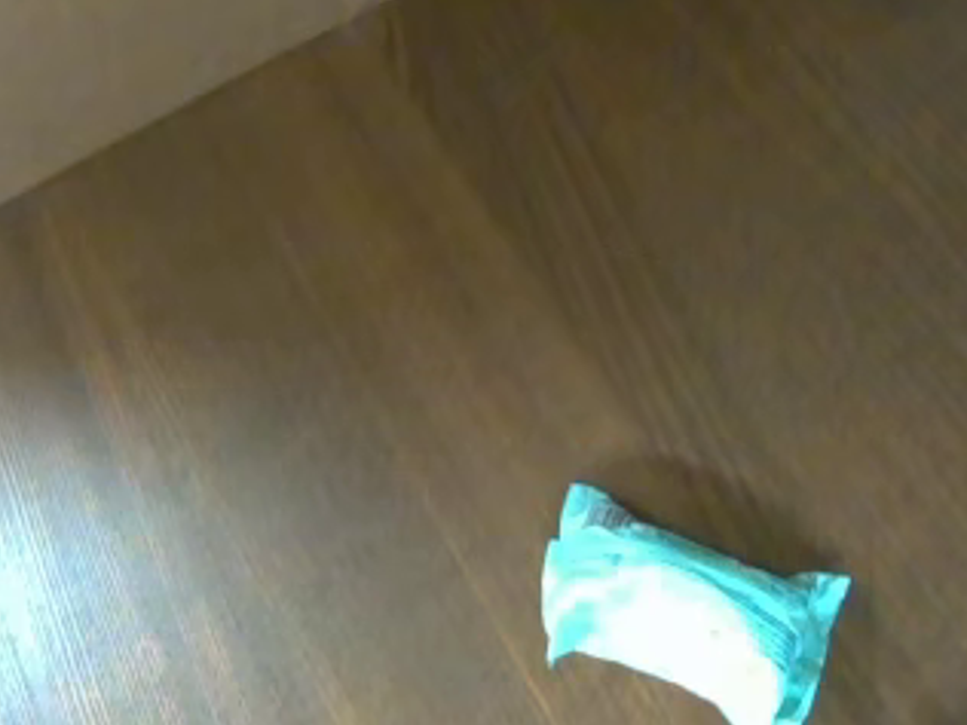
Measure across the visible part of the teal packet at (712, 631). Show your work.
Real span ≈ 11.4 cm
Endpoints: (543, 572), (820, 669)
Span in the image = √((820 − 543)² + (669 − 572)²) = 293 px
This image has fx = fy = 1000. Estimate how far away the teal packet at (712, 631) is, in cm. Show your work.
Distance = focal length × real span ÷ span in the image = 1000 × 11.4 ÷ 293 = 38.9 cm
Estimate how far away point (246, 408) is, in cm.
48.0
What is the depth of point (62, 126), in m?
0.510
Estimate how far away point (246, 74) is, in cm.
54.9
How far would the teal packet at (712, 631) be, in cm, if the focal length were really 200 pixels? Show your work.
Distance = focal length × real span ÷ span in the image = 200 × 11.4 ÷ 293 = 7.8 cm
